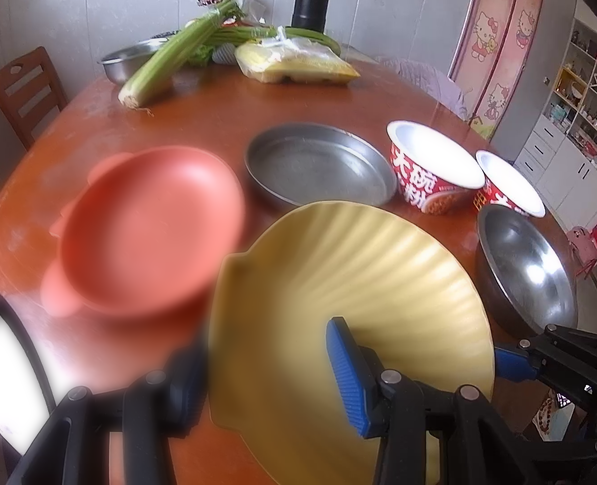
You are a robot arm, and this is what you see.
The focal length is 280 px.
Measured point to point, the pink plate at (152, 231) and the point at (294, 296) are 11.8cm apart.
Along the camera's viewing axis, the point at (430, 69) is 111.1cm out.
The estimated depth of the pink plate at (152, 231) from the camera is 18.1cm.
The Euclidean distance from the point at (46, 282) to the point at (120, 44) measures 119.8cm.
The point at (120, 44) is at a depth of 73.8cm.
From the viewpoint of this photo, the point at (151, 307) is 12.0cm away.
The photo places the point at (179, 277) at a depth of 16.2cm.
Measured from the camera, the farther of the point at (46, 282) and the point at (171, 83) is the point at (171, 83).
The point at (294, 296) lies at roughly 13.8cm from the camera.
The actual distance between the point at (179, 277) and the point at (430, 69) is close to 154.0cm.
